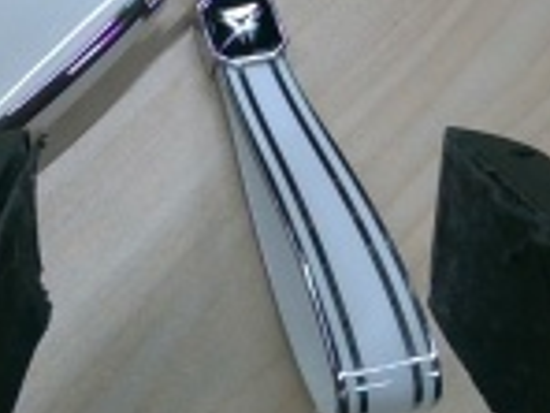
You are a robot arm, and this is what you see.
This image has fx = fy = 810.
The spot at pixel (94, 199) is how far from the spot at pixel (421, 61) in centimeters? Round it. Somewhere around 8 centimeters.
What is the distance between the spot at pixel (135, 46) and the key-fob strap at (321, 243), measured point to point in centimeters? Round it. Straight line: 6 centimeters.
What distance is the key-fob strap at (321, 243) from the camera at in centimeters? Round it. Depth: 14 centimeters.
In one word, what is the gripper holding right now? Nothing
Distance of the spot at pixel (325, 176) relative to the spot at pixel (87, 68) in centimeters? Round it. Roughly 5 centimeters in a straight line.
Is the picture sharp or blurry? The picture is rather blurry and low in resolution.
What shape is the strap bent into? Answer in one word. Loop
